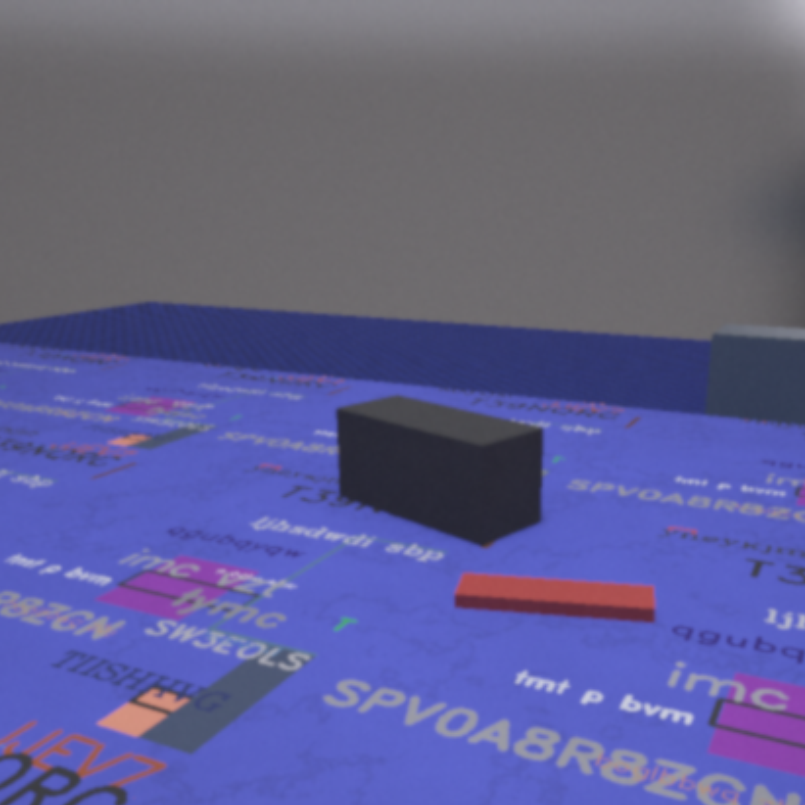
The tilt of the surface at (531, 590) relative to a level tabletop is 1°.
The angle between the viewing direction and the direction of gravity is 77°.
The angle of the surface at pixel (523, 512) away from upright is 0°.
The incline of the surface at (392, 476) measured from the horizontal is 90°.
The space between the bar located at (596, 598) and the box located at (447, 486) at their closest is 4.1 centimetres.
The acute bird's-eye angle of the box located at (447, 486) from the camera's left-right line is 47°.
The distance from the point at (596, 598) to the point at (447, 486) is 9.8 centimetres.
